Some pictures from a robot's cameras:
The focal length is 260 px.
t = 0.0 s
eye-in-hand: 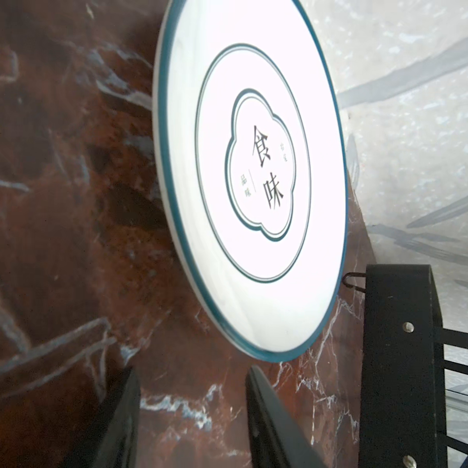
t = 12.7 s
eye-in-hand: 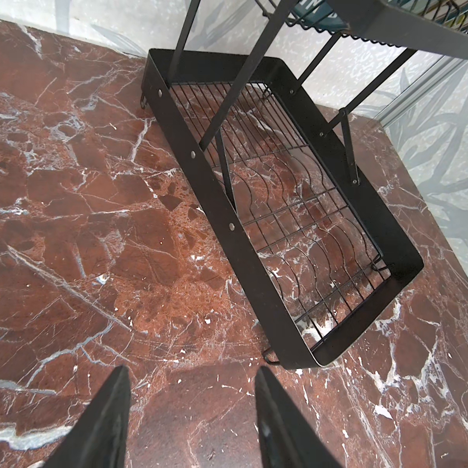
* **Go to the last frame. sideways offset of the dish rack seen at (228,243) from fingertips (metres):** right: 0.038
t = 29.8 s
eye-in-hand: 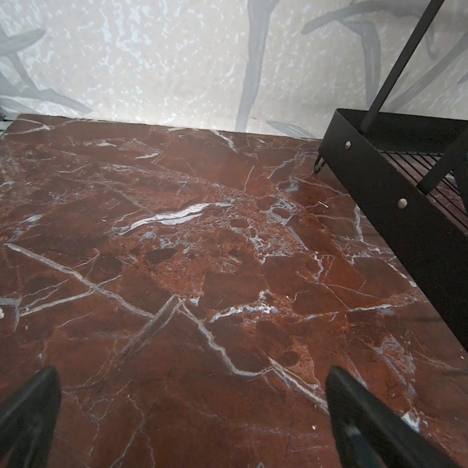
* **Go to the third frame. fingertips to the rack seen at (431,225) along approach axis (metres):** 0.113
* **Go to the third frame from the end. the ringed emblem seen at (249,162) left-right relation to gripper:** right
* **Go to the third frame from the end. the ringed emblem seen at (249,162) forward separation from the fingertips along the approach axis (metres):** 0.093
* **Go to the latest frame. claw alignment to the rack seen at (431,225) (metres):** right: 0.175 and up: 0.005
